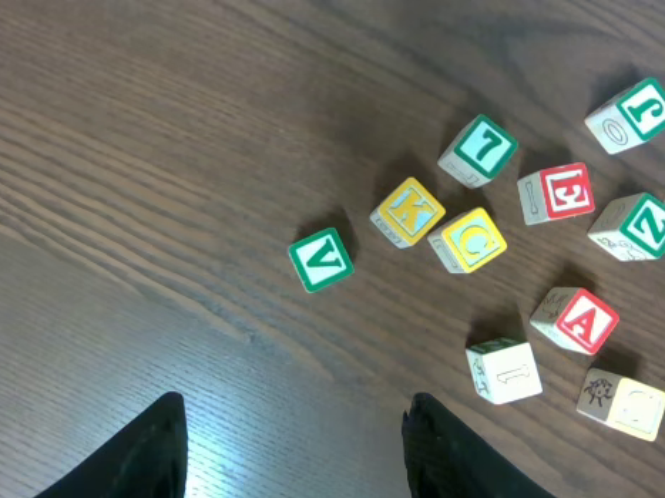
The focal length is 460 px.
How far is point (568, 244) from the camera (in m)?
0.301
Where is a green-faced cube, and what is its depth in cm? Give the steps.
Position in the image: (635, 228)
Edge pixels: (615, 257), (657, 200)
Span in the image = √((657 − 615)² + (257 − 200)²) = 71 px
Actual span ≈ 4.1 cm
Depth = focal length × actual span ÷ span in the image = 460 × 4.1 ÷ 71 = 26.6 cm
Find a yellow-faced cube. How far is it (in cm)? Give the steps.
Position in the image: (407, 214)
Edge pixels: (386, 235), (428, 193)
Span in the image = √((428 − 386)² + (235 − 193)²) = 59 px
Actual span ≈ 3.4 cm
Depth = focal length × actual span ÷ span in the image = 460 × 3.4 ÷ 59 = 26.5 cm
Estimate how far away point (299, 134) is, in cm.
30.4
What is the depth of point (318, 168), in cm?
30.3
